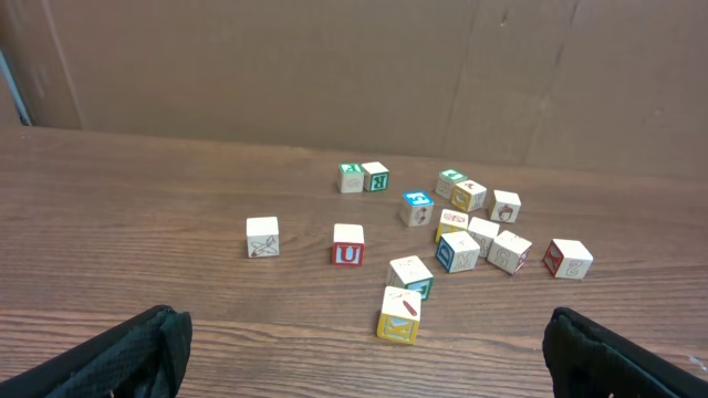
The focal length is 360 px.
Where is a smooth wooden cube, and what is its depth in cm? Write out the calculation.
Location: (261, 227)
Endpoints: (261, 218), (263, 257)
Apparent size = √((263 − 261)² + (257 − 218)²) = 39 px
Physical size ≈ 3.8 cm
Distance from the camera = focal length × physical size ÷ apparent size = 360 × 3.8 ÷ 39 = 35.1 cm
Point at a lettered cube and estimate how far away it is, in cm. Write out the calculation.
Location: (399, 320)
Endpoints: (395, 340), (405, 290)
Apparent size = √((405 − 395)² + (340 − 290)²) = 51 px
Physical size ≈ 4.0 cm
Distance from the camera = focal length × physical size ÷ apparent size = 360 × 4.0 ÷ 51 = 28.2 cm
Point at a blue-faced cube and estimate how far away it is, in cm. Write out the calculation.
Location: (409, 275)
Endpoints: (391, 265), (432, 283)
Apparent size = √((432 − 391)² + (283 − 265)²) = 45 px
Physical size ≈ 3.8 cm
Distance from the camera = focal length × physical size ÷ apparent size = 360 × 3.8 ÷ 45 = 30.4 cm
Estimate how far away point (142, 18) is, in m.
0.530
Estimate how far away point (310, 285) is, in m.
0.331
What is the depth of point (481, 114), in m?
0.587
